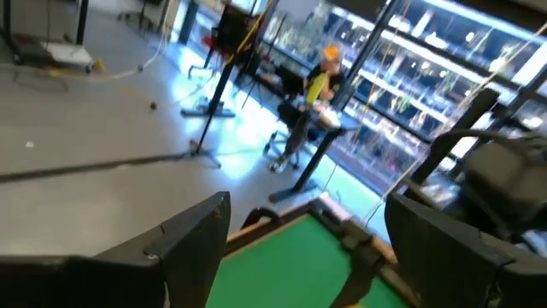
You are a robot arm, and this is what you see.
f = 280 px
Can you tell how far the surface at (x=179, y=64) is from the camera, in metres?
3.743m

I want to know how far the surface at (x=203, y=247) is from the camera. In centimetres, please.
8.1cm

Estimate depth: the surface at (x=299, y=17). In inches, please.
114.4in

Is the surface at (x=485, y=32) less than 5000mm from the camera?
Yes

